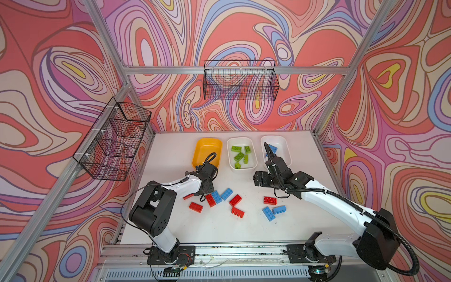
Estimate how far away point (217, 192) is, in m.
0.932
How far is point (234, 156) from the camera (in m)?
1.095
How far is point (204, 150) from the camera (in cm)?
113.5
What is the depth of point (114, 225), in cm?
84.9
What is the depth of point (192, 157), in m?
1.022
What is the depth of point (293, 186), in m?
0.574
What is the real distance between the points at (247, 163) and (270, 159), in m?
0.448
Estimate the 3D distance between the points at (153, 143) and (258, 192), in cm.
76.9
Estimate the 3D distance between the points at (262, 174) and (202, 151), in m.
0.513
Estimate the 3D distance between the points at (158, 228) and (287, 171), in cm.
45.7
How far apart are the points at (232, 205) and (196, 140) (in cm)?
48.8
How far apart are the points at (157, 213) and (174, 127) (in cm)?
88.4
